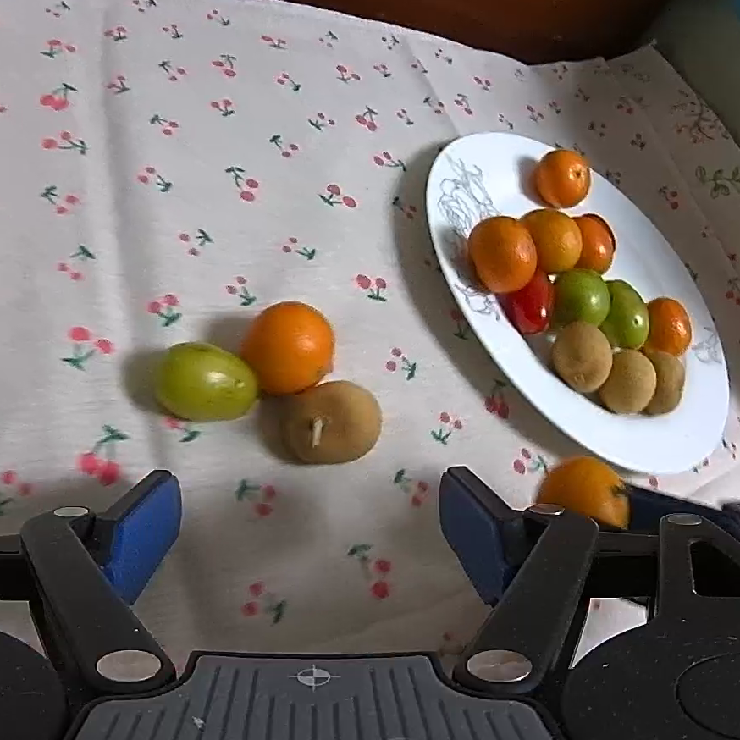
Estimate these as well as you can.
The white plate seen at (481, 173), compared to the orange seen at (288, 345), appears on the right side in the image.
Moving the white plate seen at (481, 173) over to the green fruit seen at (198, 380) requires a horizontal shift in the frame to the left.
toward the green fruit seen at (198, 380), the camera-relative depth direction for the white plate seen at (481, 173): closer
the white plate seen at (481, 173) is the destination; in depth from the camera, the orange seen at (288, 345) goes farther
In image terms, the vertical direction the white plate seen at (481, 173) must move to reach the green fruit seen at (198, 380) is down.
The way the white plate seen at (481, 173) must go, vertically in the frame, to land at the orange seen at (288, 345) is down.
